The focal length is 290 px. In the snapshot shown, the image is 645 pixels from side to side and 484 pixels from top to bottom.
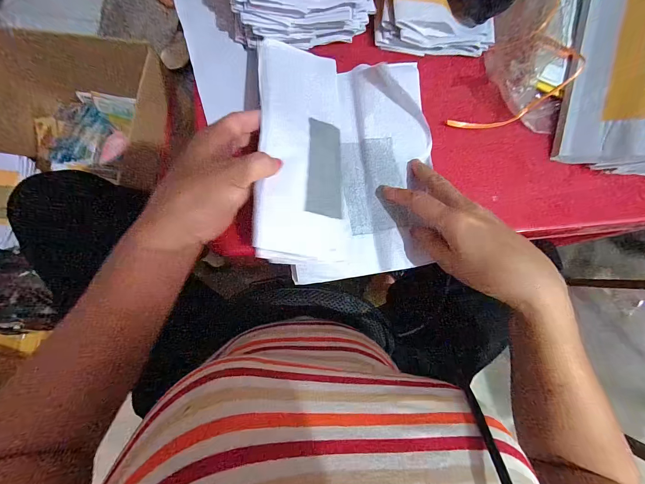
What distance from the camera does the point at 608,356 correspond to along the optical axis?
89.1cm

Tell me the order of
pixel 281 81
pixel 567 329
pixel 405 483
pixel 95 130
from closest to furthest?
pixel 405 483
pixel 567 329
pixel 281 81
pixel 95 130

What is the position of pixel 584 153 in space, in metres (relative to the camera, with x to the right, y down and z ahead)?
(0.291, -0.098, 0.321)

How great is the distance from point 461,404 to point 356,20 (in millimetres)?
383

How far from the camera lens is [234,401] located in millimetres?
160

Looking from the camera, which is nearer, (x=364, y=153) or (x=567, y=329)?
(x=567, y=329)

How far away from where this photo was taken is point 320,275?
295 mm

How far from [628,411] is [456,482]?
3.881ft

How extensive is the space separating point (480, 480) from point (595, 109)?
387 millimetres

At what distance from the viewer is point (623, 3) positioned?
32.2cm

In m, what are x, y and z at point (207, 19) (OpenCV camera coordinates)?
(-0.135, -0.260, 0.339)

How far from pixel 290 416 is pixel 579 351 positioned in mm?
246

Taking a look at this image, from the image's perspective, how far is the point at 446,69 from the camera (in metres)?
0.359

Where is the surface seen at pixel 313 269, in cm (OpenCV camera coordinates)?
(-0.9, 2.8, 29.3)

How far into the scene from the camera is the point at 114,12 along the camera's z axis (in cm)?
88.8

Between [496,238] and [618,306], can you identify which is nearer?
[496,238]

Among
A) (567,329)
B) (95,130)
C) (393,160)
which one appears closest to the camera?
(567,329)

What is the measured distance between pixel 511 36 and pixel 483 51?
0.118 feet

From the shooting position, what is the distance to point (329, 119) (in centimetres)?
32.1

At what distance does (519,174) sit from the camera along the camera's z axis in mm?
378

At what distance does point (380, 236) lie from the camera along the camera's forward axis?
1.028 feet

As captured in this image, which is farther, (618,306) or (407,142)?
(618,306)

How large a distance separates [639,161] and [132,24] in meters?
1.242
